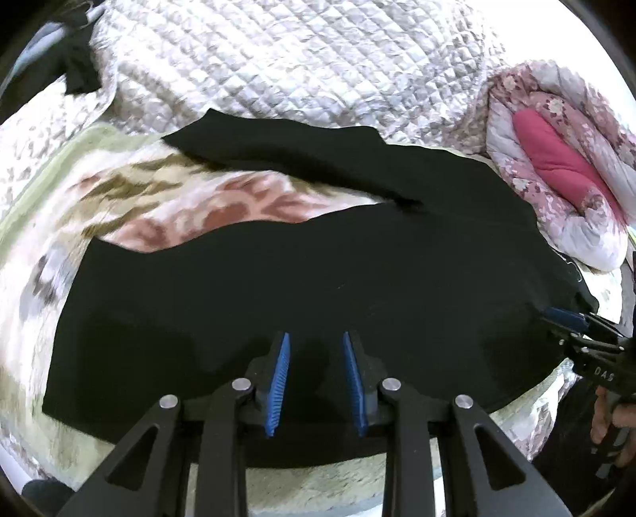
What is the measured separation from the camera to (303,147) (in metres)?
0.264

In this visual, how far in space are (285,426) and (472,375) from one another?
13.1cm

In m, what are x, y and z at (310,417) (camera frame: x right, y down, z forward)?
(-0.002, 0.077, 0.114)

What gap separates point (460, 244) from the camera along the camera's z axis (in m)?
0.208

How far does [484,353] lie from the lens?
145mm

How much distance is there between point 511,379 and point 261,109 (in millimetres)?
494

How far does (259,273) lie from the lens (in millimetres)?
165

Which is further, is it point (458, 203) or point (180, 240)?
point (458, 203)

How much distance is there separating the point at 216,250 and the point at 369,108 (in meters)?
0.390

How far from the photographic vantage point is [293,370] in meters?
0.129

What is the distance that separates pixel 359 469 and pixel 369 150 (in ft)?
1.078

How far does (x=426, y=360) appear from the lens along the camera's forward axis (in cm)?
14.2

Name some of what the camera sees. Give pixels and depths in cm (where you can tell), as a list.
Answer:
- puffy pink flowered quilt [565,171]
- fuzzy flower-pattern blanket [131,207]: 18.6 cm

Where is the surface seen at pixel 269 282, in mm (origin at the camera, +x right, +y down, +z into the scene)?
(-30, 7, 162)

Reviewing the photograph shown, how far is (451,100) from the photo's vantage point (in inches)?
14.33

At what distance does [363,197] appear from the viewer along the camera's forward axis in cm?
25.8

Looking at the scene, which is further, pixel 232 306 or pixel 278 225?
pixel 278 225
